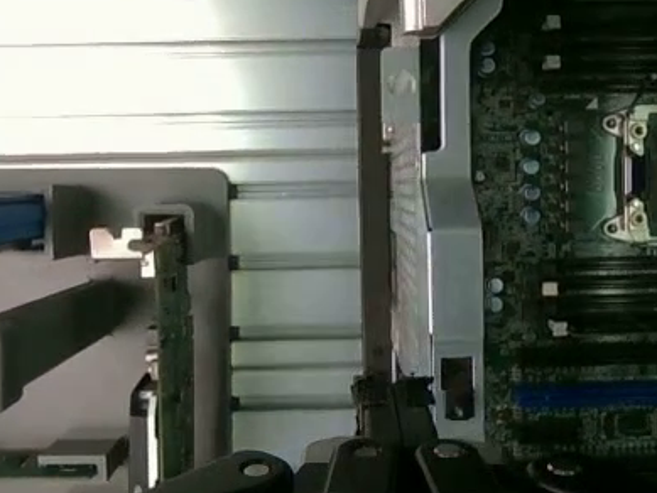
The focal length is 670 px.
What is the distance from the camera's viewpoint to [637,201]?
0.35 m

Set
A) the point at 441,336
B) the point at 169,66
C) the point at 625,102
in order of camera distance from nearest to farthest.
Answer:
the point at 441,336 < the point at 625,102 < the point at 169,66

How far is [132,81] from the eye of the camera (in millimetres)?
367

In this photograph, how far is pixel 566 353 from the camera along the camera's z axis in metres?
0.35

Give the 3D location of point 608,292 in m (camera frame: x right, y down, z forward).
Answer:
(0.149, 0.025, 0.350)

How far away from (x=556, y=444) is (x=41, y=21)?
14.42 inches

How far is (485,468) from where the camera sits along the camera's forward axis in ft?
0.35

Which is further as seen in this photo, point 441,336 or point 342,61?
point 342,61

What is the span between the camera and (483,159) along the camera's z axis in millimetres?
347

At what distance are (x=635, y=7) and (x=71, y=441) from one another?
15.09 inches

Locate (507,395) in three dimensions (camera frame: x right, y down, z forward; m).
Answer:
(0.096, 0.080, 0.359)

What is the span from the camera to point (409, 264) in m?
0.27

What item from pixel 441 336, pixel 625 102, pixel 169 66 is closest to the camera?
pixel 441 336

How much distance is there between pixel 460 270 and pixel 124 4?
0.26 meters

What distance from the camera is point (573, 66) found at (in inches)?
13.36

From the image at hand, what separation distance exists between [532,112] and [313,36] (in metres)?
0.13

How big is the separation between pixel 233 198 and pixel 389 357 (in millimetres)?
122

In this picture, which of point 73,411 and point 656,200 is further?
point 73,411

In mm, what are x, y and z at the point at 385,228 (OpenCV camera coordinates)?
(31, -10, 356)

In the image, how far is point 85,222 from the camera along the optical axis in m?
0.36

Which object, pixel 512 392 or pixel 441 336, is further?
pixel 512 392

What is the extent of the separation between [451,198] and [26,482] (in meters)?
0.28

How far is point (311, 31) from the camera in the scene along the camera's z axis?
36.0 cm
